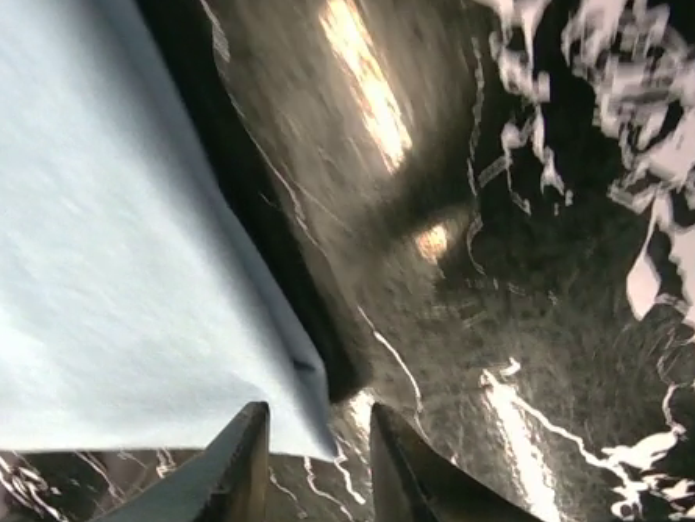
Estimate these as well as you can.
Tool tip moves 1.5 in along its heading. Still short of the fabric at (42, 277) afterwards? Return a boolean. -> true
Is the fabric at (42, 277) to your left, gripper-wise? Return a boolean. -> true
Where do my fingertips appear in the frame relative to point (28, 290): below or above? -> below
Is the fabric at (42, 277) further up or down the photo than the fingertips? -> up
